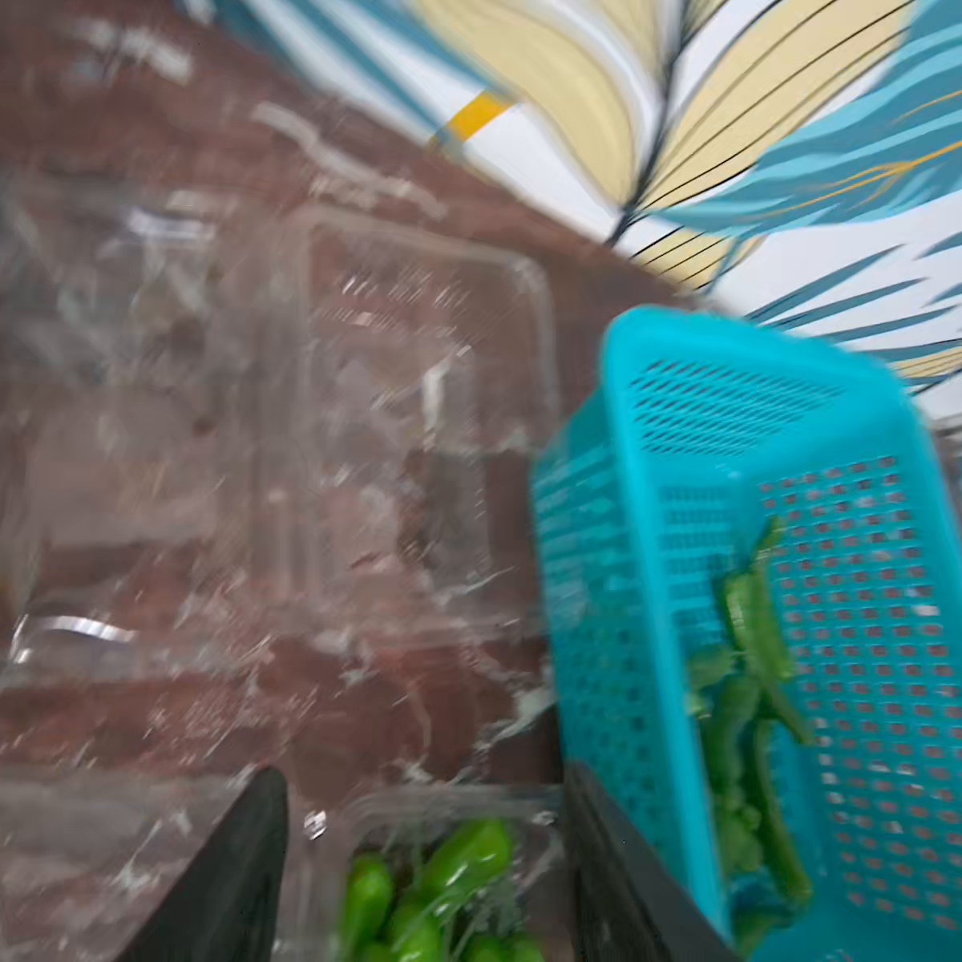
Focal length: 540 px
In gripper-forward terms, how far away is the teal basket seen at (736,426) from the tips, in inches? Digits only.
10.3
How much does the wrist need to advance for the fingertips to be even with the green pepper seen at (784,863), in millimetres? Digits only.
117
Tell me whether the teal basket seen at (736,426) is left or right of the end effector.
right
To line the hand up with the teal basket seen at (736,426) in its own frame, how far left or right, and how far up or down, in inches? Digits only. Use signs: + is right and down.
8.0, 1.6
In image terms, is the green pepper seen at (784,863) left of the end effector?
No.
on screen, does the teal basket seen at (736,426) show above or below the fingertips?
Above.
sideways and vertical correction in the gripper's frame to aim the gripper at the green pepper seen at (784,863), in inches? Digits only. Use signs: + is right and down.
8.1, 9.1
